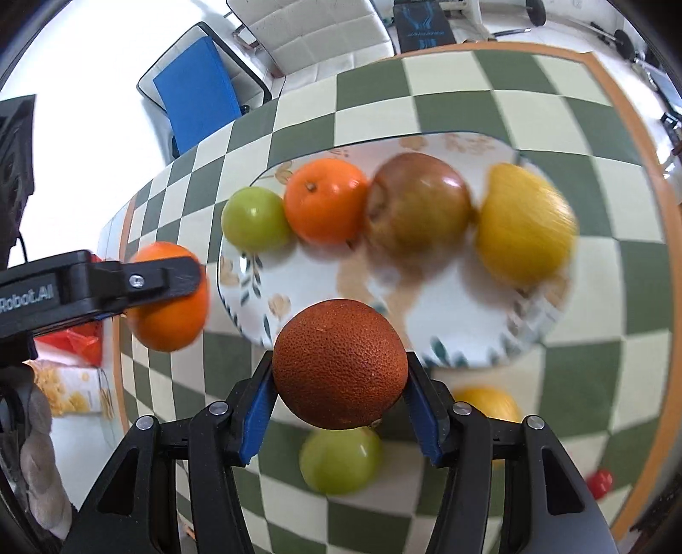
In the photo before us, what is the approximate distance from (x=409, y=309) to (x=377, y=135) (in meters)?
0.155

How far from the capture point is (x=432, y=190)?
116 mm

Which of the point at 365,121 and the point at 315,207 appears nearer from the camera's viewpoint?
the point at 315,207

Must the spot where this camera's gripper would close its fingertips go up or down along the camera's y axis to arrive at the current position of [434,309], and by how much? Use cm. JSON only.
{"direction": "up", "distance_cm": 2.3}

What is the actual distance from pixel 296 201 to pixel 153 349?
0.413 feet

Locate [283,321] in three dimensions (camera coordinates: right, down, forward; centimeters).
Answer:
(-4.4, 2.6, 20.7)

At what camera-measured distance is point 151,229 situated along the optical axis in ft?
1.186

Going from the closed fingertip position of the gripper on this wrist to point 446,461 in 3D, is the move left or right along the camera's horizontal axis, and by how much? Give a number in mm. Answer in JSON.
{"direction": "right", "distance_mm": 29}

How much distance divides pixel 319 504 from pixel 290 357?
0.206 meters

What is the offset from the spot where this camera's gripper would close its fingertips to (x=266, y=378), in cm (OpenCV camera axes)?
(-2.9, -0.3, -3.6)

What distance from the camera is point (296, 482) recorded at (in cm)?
20.0

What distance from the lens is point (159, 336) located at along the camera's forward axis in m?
0.109

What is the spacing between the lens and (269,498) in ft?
0.690

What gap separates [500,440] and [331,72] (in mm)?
942

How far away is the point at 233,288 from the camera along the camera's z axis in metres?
0.222

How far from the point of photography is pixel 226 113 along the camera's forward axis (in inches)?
25.72

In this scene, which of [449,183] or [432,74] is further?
[432,74]

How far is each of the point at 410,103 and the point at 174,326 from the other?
0.257 m

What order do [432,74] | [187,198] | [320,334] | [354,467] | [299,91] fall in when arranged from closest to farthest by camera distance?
[320,334] → [354,467] → [432,74] → [299,91] → [187,198]

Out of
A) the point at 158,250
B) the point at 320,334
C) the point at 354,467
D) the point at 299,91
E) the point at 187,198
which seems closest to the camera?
the point at 320,334

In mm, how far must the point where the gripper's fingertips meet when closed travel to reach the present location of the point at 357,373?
46

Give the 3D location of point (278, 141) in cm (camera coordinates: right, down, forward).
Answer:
(-6.7, -16.4, 25.4)

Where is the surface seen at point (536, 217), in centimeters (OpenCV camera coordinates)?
(9.0, -3.3, 9.1)

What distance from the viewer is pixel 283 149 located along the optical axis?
249mm

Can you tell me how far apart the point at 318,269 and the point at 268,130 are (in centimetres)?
19.6

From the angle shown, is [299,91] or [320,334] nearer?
[320,334]

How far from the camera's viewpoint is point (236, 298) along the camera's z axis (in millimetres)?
218
